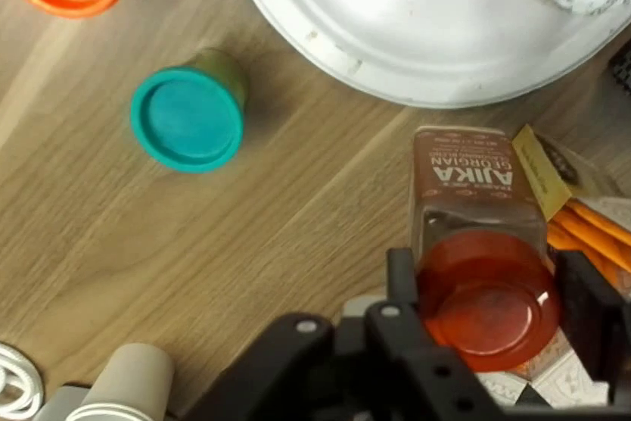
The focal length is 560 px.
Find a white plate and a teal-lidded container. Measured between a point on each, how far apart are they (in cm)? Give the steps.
White plate: at (395, 4), depth ≈ 28.0 cm
Teal-lidded container: at (190, 97), depth ≈ 25.3 cm
Offset in the image plane ≈ 10.7 cm
Depth offset = 28.0 − 25.3 = 2.7 cm
Total distance = √(offset in the image plane² + depth offset²) = √(10.7² + 2.7²) = 11.0 cm
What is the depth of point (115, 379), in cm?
37.6
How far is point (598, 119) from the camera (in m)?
0.320
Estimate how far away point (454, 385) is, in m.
0.093
